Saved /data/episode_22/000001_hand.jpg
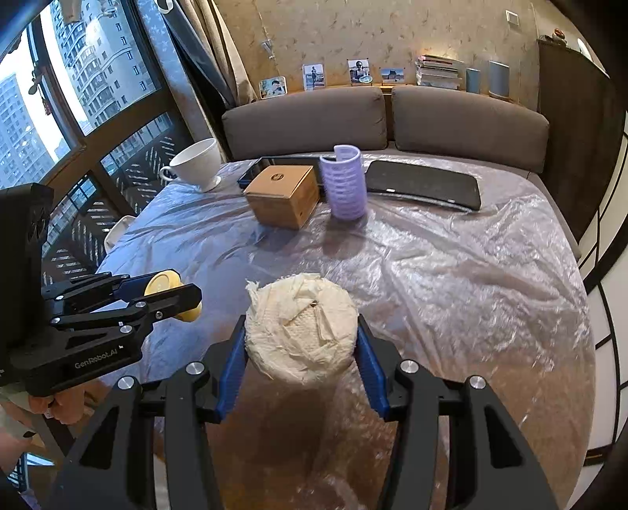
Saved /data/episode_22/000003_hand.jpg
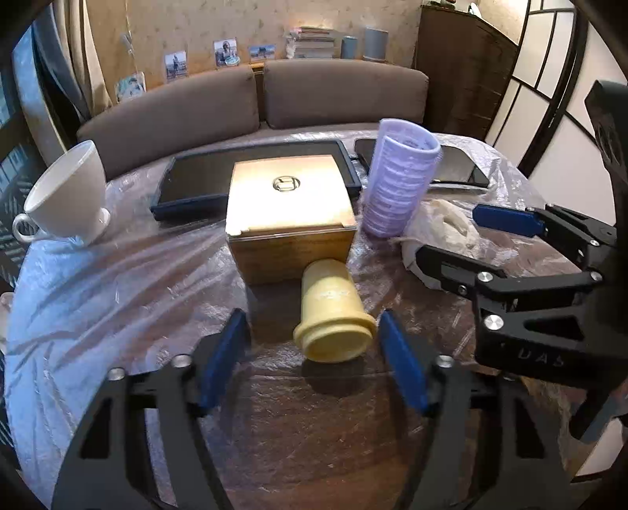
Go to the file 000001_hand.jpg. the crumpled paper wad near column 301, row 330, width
Around 49 millimeters
